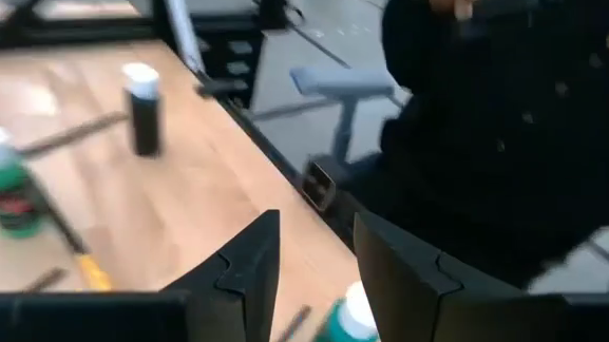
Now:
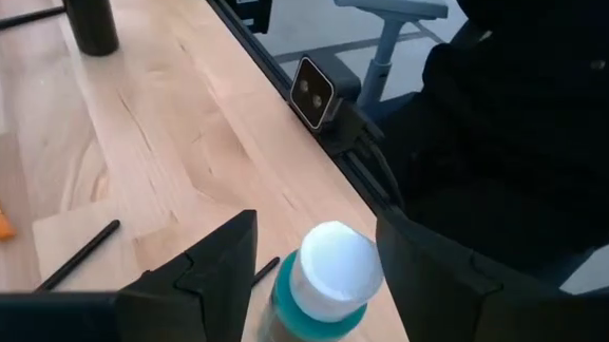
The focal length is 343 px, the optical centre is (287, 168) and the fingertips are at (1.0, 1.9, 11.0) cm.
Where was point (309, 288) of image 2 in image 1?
[351, 319]
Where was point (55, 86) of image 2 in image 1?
[123, 184]
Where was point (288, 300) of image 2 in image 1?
[339, 331]
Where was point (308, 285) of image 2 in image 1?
[350, 317]
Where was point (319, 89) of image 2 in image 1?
[323, 182]
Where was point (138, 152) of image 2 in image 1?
[196, 235]
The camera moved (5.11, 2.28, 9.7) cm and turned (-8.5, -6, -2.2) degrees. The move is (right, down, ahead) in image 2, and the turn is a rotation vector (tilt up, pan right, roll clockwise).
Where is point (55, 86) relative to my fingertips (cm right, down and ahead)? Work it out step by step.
Same point in image 1: (123, 184)
Lens distortion: small
With the camera's turn undone = (123, 184) rotated by (8.5, 6, 2.2) degrees = (165, 128)
Disparity in x = 165 − 55 = 110 px
Pixels from centre = 165 − 287 = -122 px
Depth = (focal length × move right − pixels from centre × move ahead) ÷ disparity = (343 × 5.11 − (-122) × 9.7) ÷ 110 = (1752.73 − (-1183.4)) ÷ 110 = 2936.13 ÷ 110 = 26.7 cm
Right of the camera ≈ -18.4 cm
Down from the camera ≈ -6.5 cm
From the fingertips = (right, down, depth) − fingertips = (-18.4, -6.5, 26.7) − (1.0, 1.9, 11.0) = (-19.4, -8.4, 15.7) cm
Would the fingertips close on that exact spot? no
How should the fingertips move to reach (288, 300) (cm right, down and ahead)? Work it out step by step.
Same point in image 1: (339, 331)
Lens distortion: small
With the camera's turn undone = (339, 331) rotated by (8.5, 6, 2.2) degrees = (367, 277)
Disparity in x = 367 − 288 = 79 px
Pixels from centre = 367 − 287 = 80 px
Depth = (focal length × move right − pixels from centre × move ahead) ÷ disparity = (343 × 5.11 − 80 × 9.7) ÷ 79 = (1752.73 − 776) ÷ 79 = 976.73 ÷ 79 = 12.4 cm
Right of the camera = (x − centre x) × depth ÷ focal length = (288 − 287) × 12.4 ÷ 343 = 0.0 cm
Down from the camera = (y − centre y) × depth ÷ focal length = (300 − 168) × 12.4 ÷ 343 = 4.8 cm
From the fingertips = (right, down, depth) − fingertips = (0.0, 4.8, 12.4) − (1.0, 1.9, 11.0) = (-1.0, 2.9, 1.4) cm
Would the fingertips close on that exact spot? no
